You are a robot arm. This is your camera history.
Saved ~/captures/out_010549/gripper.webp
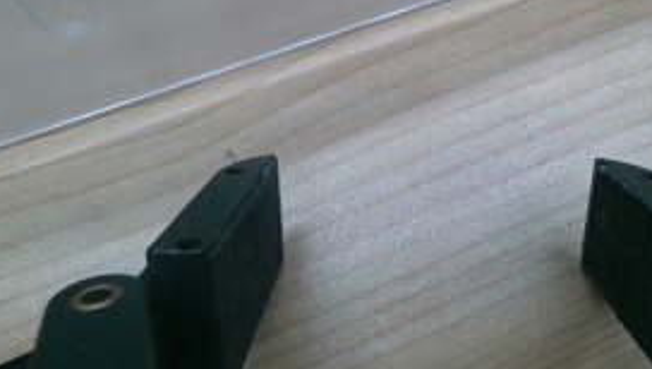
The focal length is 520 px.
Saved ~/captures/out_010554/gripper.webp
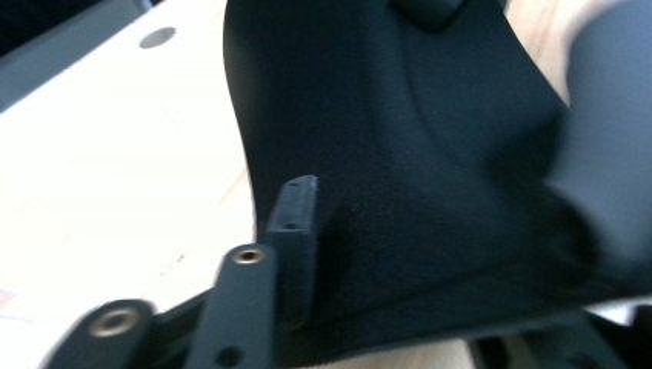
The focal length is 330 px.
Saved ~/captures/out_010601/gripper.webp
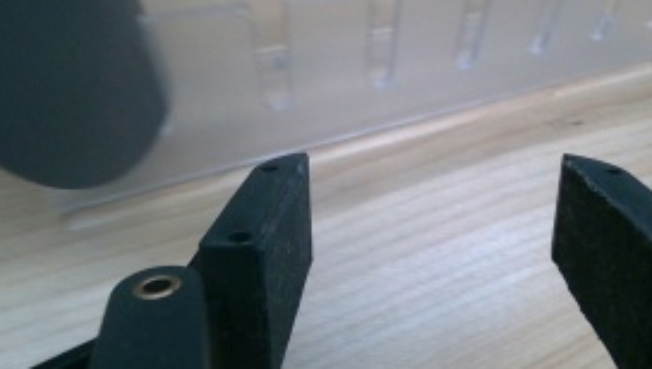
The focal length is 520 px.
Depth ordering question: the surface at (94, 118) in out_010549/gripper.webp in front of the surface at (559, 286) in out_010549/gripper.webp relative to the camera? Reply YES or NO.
NO
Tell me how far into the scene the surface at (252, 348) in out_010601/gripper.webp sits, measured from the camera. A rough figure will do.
8 centimetres
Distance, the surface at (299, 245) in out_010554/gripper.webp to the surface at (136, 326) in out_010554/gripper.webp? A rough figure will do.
4 centimetres
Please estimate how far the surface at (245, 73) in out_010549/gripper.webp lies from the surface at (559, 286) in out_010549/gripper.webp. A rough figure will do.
12 centimetres
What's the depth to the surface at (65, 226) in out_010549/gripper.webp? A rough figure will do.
16 centimetres
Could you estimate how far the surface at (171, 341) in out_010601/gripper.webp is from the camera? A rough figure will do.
6 centimetres
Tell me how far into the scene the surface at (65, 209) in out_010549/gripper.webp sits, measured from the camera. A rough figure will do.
16 centimetres
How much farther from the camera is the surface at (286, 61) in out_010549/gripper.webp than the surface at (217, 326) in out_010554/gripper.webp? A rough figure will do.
12 centimetres
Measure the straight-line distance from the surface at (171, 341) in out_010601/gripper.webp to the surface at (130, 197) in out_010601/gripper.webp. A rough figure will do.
19 centimetres
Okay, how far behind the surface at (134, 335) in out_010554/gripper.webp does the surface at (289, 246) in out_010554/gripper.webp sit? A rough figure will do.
3 centimetres
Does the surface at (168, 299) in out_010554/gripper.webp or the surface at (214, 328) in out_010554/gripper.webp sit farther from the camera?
the surface at (168, 299) in out_010554/gripper.webp
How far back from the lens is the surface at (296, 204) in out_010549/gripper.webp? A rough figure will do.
16 centimetres
